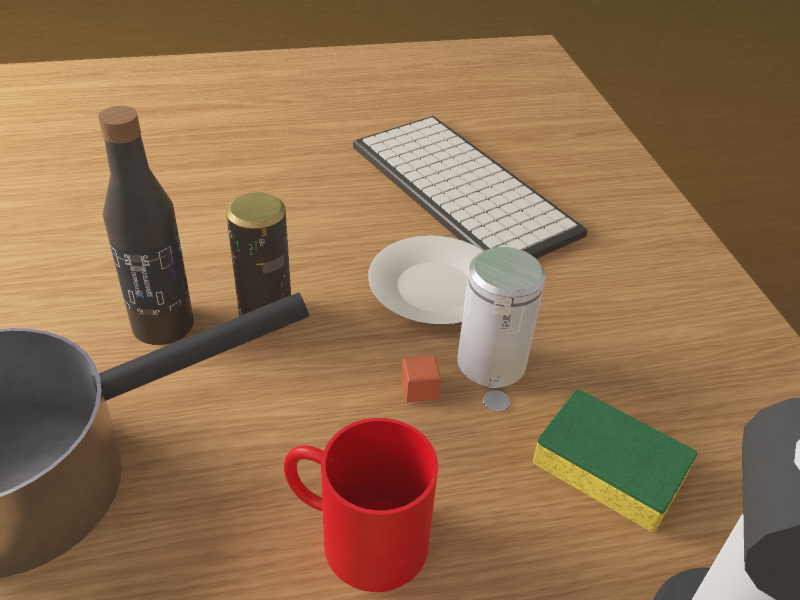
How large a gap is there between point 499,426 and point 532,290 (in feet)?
0.428

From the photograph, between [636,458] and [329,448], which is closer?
[329,448]

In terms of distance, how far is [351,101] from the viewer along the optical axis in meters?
1.142

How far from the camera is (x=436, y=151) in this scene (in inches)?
40.16

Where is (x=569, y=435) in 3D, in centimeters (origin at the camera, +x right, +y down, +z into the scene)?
(14.2, 11.3, 66.8)

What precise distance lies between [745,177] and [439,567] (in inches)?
76.72

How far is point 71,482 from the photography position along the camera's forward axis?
574mm

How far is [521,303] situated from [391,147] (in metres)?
0.418

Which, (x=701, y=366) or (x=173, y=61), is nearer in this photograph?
(x=701, y=366)

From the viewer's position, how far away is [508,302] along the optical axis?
67.1 cm

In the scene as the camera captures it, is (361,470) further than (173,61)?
No

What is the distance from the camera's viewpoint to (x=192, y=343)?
625mm

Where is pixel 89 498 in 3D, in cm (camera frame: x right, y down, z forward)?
(-23.4, 14.9, 60.2)

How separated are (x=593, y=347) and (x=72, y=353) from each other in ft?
1.575

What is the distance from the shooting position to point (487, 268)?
68.6 centimetres

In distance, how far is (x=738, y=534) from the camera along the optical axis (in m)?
0.472

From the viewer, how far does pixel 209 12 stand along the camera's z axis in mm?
2897
